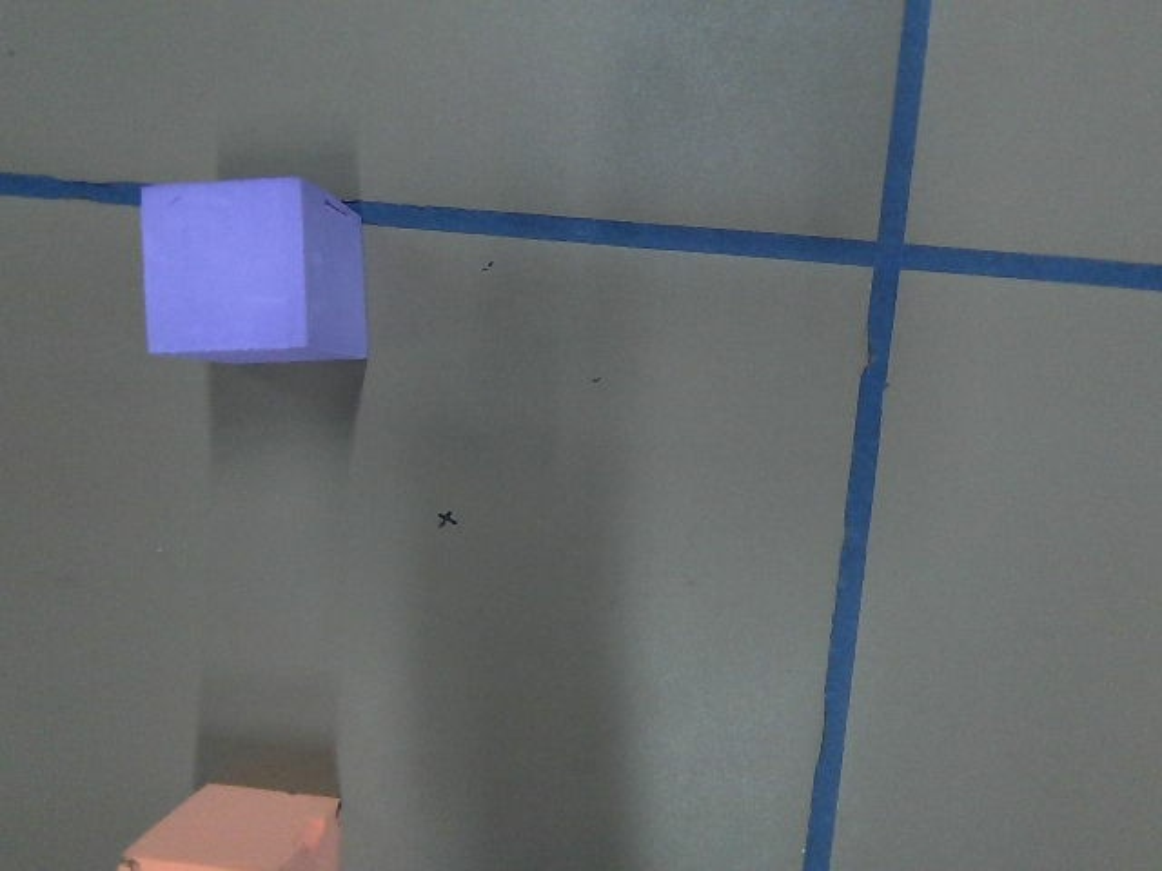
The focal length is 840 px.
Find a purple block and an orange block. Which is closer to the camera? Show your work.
Purple block: pixel (251, 258), depth ≈ 29.4 cm
Orange block: pixel (227, 826), depth ≈ 32.8 cm
Depths: 29.4 < 32.8
Answer: purple block
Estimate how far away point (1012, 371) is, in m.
0.329
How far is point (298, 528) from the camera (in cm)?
35.7
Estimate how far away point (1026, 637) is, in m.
0.332
